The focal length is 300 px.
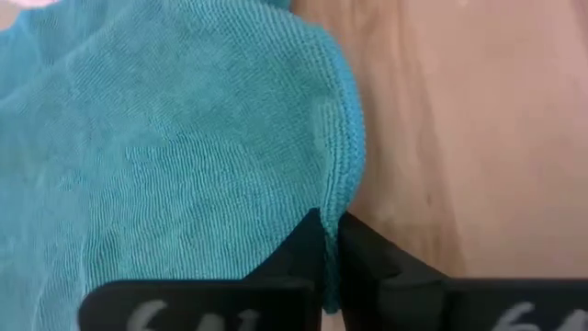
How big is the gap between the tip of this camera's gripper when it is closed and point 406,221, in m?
0.029

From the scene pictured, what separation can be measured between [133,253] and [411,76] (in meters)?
0.147

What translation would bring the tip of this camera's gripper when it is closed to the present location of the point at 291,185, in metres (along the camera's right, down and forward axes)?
(-0.012, -0.012, 0.009)

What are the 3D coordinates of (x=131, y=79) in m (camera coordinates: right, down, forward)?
(-0.088, -0.048, 0.158)

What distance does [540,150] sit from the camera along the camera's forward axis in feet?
0.286

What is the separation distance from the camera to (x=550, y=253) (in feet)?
0.275

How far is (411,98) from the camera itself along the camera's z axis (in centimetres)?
10.3

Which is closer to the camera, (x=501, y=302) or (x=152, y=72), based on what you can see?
(x=501, y=302)

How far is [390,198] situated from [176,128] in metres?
0.104

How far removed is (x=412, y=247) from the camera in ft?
0.325

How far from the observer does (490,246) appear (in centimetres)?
9.0

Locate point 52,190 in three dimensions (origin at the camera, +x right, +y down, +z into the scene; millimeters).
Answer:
(-146, 13, 177)

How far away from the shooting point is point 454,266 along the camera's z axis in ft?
0.307

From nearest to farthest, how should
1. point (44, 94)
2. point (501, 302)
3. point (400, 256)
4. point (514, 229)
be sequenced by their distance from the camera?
point (501, 302) < point (400, 256) < point (514, 229) < point (44, 94)

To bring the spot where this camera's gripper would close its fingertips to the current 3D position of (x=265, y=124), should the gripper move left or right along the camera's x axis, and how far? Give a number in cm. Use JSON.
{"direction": "left", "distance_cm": 2.3}

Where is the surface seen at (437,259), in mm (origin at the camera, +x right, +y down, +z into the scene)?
(46, 30, 96)

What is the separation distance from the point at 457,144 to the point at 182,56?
0.129 meters

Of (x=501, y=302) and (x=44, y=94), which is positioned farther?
(x=44, y=94)

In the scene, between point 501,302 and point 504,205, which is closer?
point 501,302

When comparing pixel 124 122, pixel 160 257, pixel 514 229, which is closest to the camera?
pixel 514 229

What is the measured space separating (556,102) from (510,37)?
0.081 ft

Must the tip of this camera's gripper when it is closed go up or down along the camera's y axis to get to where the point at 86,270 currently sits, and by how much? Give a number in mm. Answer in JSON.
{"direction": "down", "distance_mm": 35}

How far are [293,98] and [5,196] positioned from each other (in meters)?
0.207

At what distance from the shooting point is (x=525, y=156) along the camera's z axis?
8.9 centimetres

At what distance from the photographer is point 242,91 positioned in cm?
13.1

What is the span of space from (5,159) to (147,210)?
0.132m

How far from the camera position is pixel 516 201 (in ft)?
0.289
